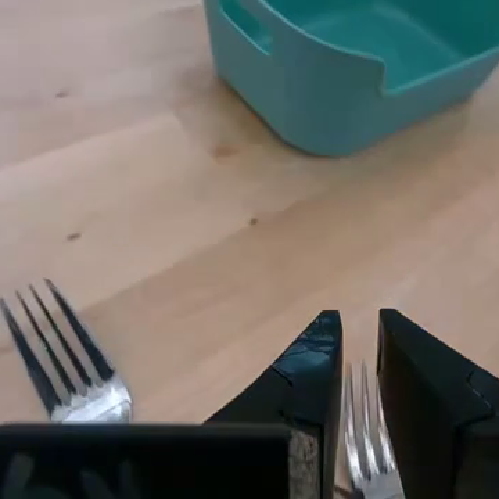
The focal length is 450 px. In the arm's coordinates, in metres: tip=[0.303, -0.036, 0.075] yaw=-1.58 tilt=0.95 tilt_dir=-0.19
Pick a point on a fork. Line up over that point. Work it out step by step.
Fork: pixel (365, 430)
Spot straight below the gripper: (286, 414)
Offset right in the image: about 0.032 m
Offset up in the image: about -0.006 m
Image right, in the arm's axes = (cos(yaw), sin(yaw)) = (cos(-1.58), sin(-1.58)) = (-0.009, -1.000)
Image up, in the arm's axes = (-sin(yaw), cos(yaw)) = (1.000, -0.009)
Move = offset right * image right + offset up * image up = 0.032 * (-0.009, -1.000) + (-0.006) * (1.000, -0.009) = (-0.006, -0.032) m
Target = tip + move = (0.303, -0.036) + (-0.006, -0.032) = (0.297, -0.068) m
Length of the move = sqrt((-0.006)^2 + (-0.032)^2) = 0.033 m
Already lined up (within 0.02 m)? 0.033 >= 0.02, so no
